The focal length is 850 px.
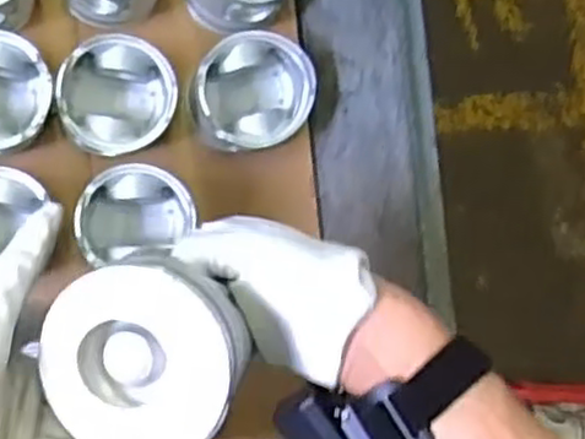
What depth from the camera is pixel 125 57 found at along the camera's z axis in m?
0.67

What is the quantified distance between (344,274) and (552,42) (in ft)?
3.69

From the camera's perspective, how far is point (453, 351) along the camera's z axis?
412 millimetres

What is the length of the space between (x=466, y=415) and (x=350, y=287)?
0.248ft

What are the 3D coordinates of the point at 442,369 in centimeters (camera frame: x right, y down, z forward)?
(6.6, 6.9, 40.6)

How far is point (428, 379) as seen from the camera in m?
0.41

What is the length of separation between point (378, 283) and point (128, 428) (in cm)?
14.0

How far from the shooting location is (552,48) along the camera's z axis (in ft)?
4.69

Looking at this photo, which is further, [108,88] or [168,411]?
[108,88]

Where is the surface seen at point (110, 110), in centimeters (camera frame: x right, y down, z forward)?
(-15.2, -9.1, 70.2)

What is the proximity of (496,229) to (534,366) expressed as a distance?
0.21m

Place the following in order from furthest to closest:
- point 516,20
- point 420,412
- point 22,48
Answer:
point 516,20 > point 22,48 > point 420,412

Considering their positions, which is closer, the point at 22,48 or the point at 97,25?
the point at 22,48

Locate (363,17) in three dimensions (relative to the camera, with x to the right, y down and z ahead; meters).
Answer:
(0.052, -0.154, 0.672)

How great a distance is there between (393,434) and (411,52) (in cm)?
30.8

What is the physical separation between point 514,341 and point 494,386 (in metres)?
1.01

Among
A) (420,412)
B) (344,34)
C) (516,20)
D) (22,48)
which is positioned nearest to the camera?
(420,412)

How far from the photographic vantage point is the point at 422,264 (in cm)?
60.7

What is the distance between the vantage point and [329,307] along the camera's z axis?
417 millimetres

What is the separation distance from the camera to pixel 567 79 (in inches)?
56.62

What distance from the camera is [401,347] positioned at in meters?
0.41

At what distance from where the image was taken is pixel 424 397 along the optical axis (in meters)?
0.40
